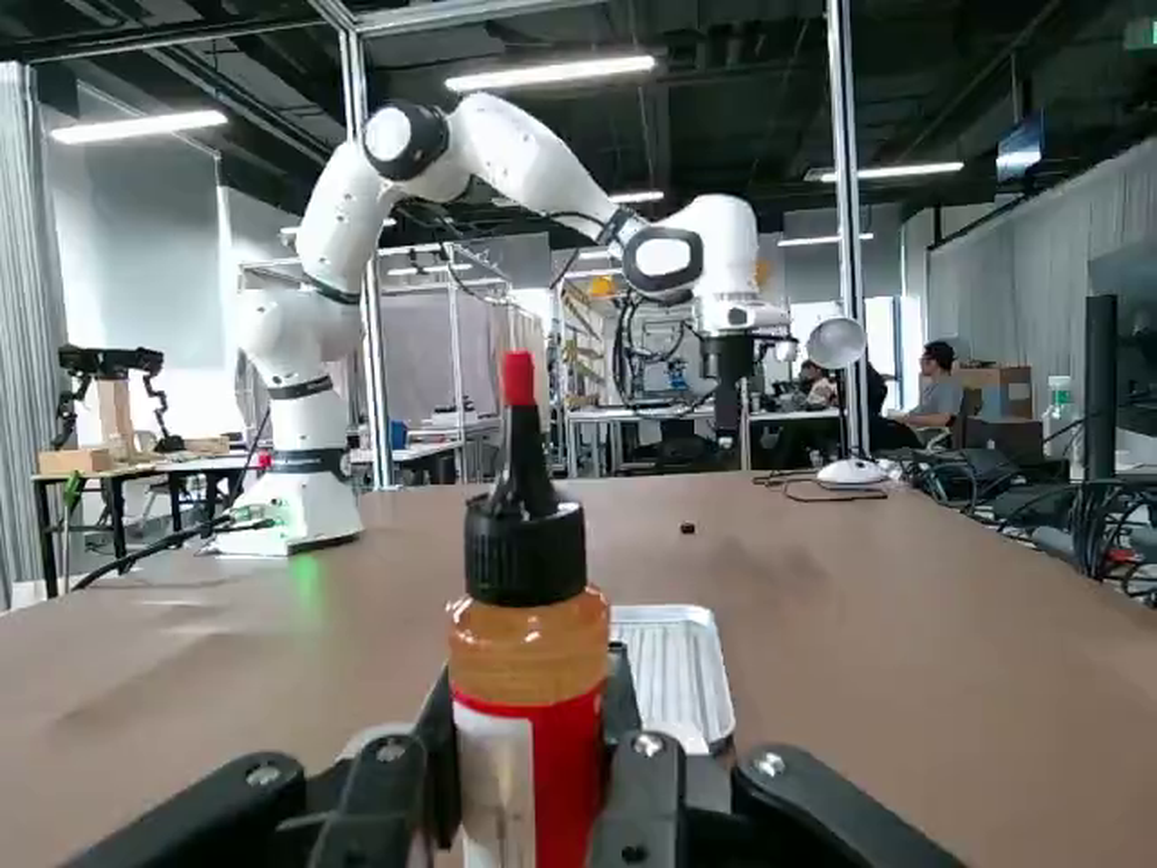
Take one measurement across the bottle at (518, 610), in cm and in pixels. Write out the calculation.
Actual size ≈ 2.8 cm
Opposite edges: (447, 610), (608, 610)
Apparent size = 608 - 447 = 161 px
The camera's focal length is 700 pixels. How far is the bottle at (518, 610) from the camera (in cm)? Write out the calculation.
Distance = focal length · actual size / apparent size = 700 · 2.8 / 161 = 12.2 cm
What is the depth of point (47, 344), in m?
3.22
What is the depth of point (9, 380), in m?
3.13
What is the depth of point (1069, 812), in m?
0.35
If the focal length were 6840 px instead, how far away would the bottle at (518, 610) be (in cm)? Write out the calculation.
Distance = focal length · actual size / apparent size = 6840 · 2.8 / 161 = 119.0 cm
